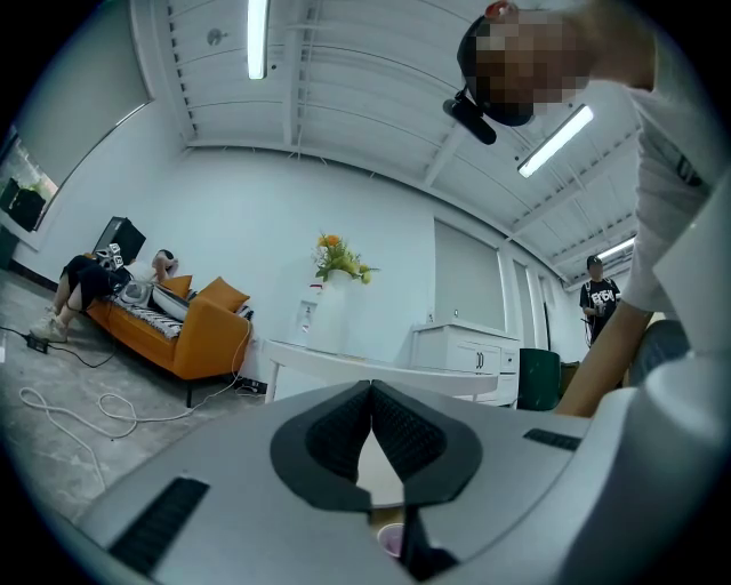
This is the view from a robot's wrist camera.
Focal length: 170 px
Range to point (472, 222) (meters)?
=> 2.476 m
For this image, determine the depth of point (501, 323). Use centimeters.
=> 219.1 cm
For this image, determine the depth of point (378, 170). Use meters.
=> 2.015 m
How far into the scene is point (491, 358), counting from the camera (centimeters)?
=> 119.6 cm
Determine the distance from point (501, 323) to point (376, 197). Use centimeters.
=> 252.5 cm
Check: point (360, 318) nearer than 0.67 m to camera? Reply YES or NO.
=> NO
